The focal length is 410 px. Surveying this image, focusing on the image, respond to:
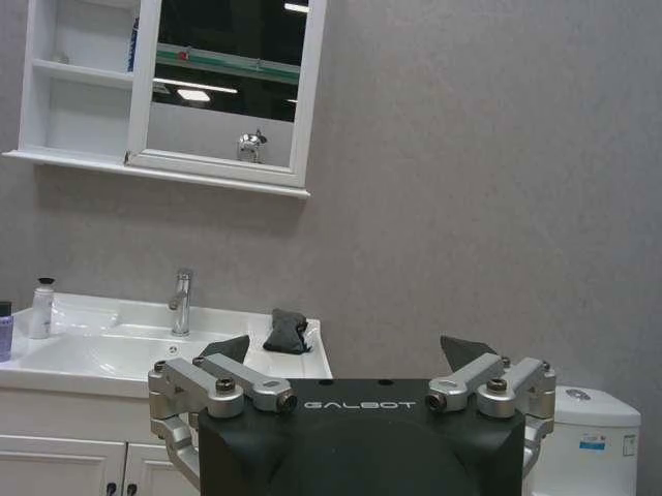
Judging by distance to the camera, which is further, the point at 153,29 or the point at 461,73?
the point at 461,73

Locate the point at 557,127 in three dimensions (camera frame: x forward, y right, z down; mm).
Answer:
(1224, 711, -373)

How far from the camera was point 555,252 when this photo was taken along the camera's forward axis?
4.123 feet

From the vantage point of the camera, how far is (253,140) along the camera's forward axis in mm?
1094

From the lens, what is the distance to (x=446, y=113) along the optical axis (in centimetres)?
119.7

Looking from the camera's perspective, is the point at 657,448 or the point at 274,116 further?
the point at 657,448

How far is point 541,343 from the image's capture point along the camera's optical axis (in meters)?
1.280

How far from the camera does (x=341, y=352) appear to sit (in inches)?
48.70

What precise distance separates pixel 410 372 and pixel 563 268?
58.9 cm

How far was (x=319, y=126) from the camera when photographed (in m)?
1.171

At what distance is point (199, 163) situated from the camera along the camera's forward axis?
3.432ft

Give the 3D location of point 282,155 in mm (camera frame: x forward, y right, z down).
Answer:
(1100, -119, -255)

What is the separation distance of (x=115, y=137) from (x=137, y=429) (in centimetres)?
79.5

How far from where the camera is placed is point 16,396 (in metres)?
0.742

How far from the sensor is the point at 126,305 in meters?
1.147

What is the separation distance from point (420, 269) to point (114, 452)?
0.904 m

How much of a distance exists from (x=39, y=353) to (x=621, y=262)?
5.442ft

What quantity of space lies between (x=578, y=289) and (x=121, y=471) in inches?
52.90

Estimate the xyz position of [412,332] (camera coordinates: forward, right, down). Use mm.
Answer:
(1247, 267, 261)

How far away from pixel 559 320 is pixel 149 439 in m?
1.212

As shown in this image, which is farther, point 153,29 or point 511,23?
point 511,23
